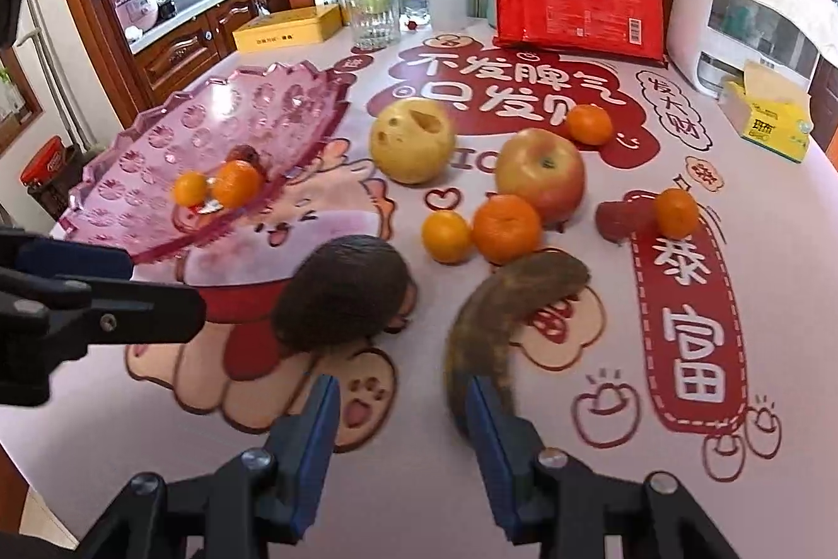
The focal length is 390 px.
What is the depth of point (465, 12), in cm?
52.3
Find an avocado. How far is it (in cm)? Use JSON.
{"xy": [350, 287], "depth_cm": 19.5}
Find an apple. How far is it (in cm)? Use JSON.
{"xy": [539, 168], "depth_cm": 23.6}
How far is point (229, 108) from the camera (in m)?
0.352
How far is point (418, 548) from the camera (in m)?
0.158
